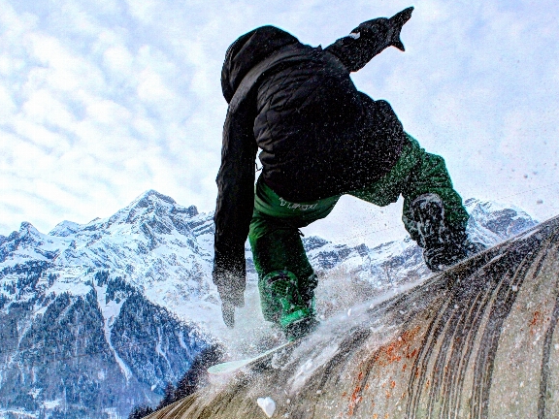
Give me the range from the camera to the snowboard boot at (436, 233). Round it.
Answer:
2.7 m
What's the distance between the green snow pants at (294, 216) and the snowboard boot at (436, 233)? Round it.
Answer:
0.8 m
Can you estimate how long the snowboard boot at (436, 233) is? Round it.
Answer:
0.3 m
Depth to the snowboarder at (317, 165), please. Round it.
Answer:
2.8 m
Is the snowboard boot at (436, 233) small enough across to fit a 0.2 m opening? (yes/no)
Answer:
yes
